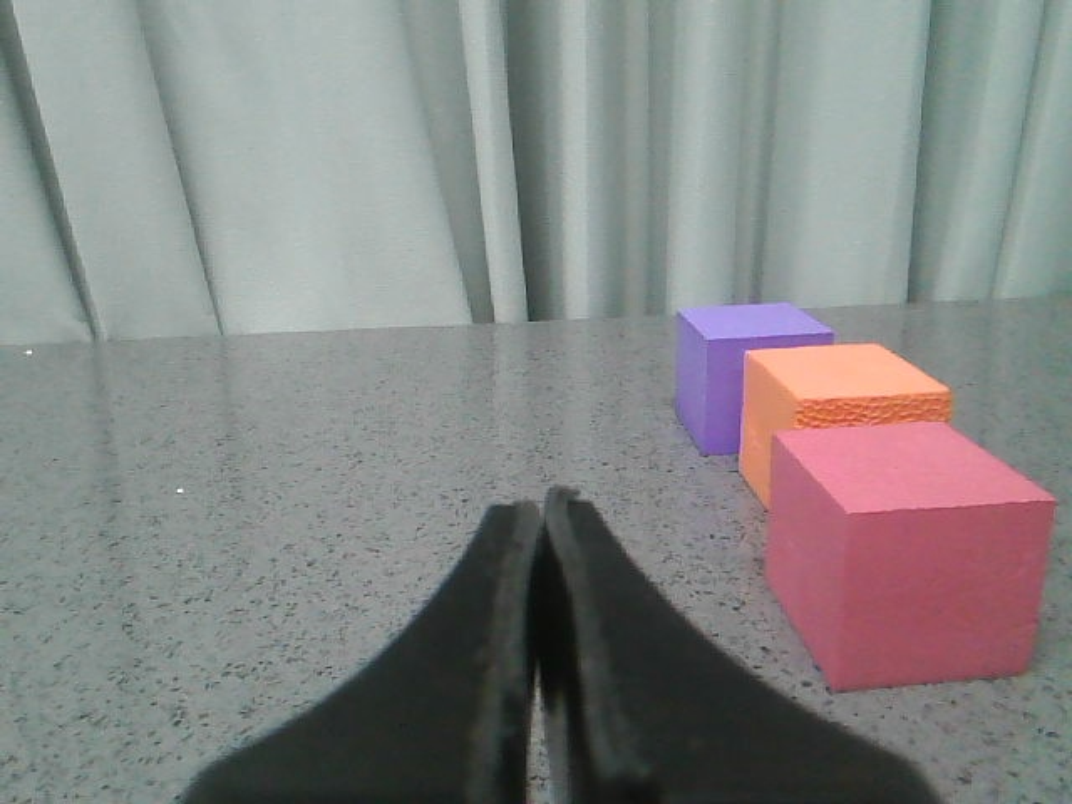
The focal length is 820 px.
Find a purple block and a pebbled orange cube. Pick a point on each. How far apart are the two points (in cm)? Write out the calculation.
Purple block: at (716, 382), depth: about 39.0 cm
Pebbled orange cube: at (838, 412), depth: about 30.6 cm
Offset across the image: about 2.8 cm
Depth offset = 39.0 - 30.6 = 8.4 cm
Total distance = sqrt(offset across the image^2 + depth offset^2) = sqrt(2.8^2 + 8.4^2) = 8.9 cm
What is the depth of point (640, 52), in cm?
63.4
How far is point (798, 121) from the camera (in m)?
0.636
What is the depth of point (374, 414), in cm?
47.1
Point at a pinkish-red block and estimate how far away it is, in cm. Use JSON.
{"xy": [905, 555], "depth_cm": 23.0}
